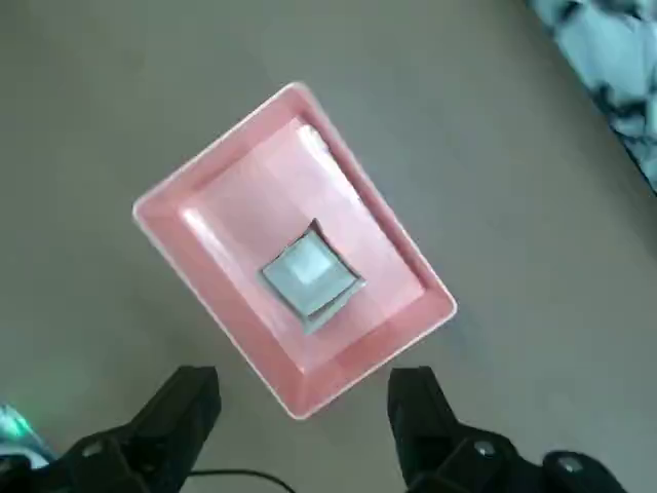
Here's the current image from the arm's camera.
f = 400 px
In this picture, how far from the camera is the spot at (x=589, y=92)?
Around 51.0 centimeters
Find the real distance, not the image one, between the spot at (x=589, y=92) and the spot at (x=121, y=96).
Around 61.7 centimeters
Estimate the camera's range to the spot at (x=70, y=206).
Around 54.8 centimeters
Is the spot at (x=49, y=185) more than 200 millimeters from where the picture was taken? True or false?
True
